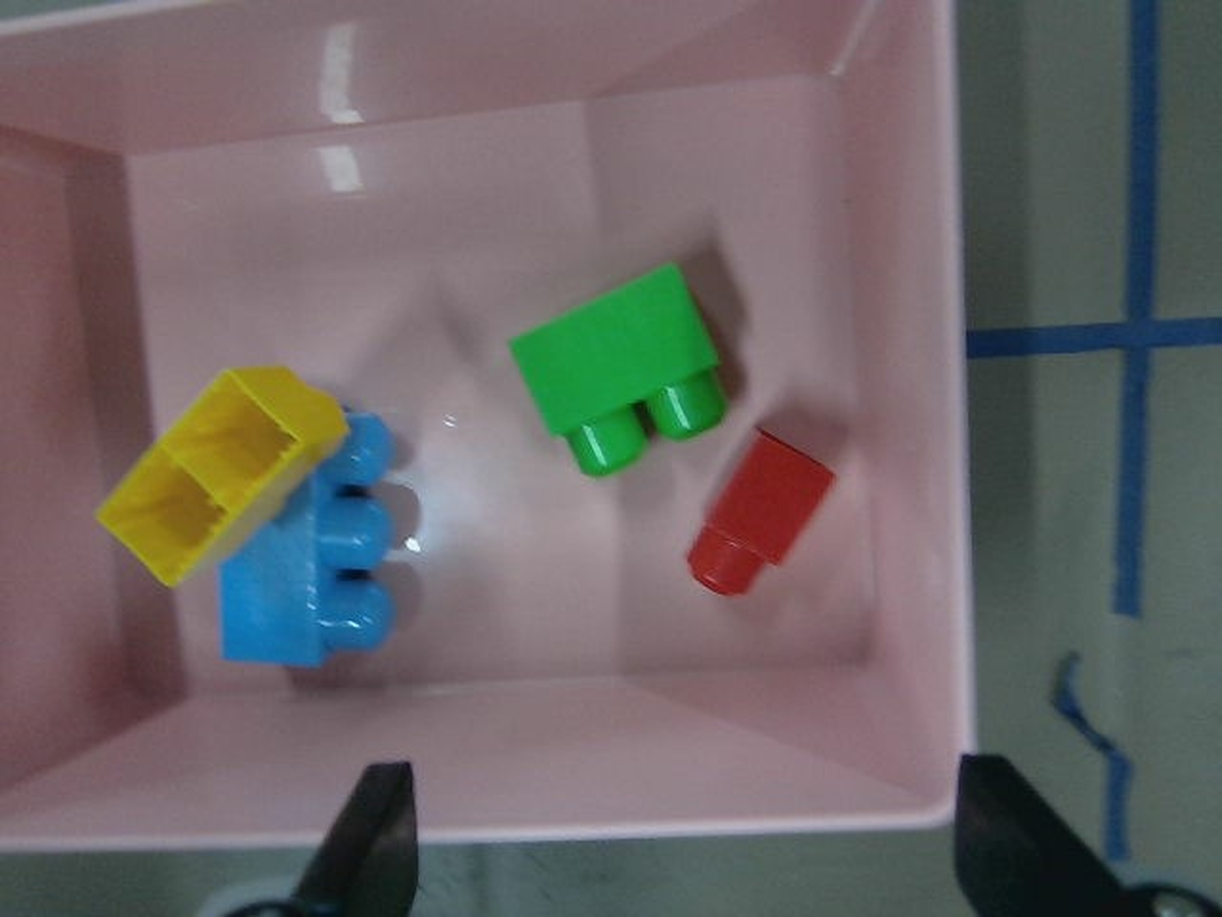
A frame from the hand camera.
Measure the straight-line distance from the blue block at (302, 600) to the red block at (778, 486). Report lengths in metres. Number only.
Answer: 0.174
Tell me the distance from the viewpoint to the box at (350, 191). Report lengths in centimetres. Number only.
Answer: 33.2
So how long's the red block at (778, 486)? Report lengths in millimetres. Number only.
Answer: 57
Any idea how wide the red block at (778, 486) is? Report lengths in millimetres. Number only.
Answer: 30
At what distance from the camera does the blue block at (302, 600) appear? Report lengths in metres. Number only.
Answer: 0.319
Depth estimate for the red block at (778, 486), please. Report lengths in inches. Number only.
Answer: 12.1
